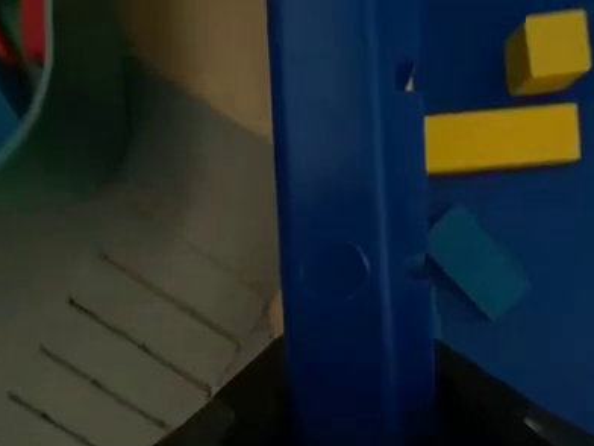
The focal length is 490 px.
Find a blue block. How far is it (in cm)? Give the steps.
Position in the image: (475, 261)
Opposite edges: (454, 283), (496, 244)
Apparent size = sqrt((496 - 454)^2 + (283 - 244)^2) = 57 px
Actual size: about 2.9 cm
Distance from the camera = focal length * actual size / apparent size = 490 * 2.9 / 57 = 24.9 cm
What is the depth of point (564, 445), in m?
0.062
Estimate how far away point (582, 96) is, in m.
0.271
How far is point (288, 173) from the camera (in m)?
0.081
